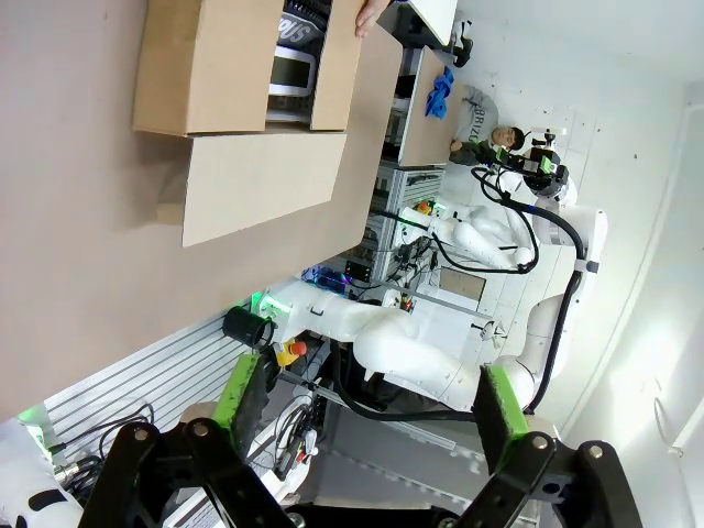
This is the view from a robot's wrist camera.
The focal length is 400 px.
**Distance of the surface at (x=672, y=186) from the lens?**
2354 millimetres

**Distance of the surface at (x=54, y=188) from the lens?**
318 millimetres

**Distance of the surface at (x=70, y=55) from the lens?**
280 millimetres

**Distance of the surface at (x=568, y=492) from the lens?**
89 millimetres

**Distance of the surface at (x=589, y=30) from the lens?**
2312 millimetres

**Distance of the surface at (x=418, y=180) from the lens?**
2052 millimetres

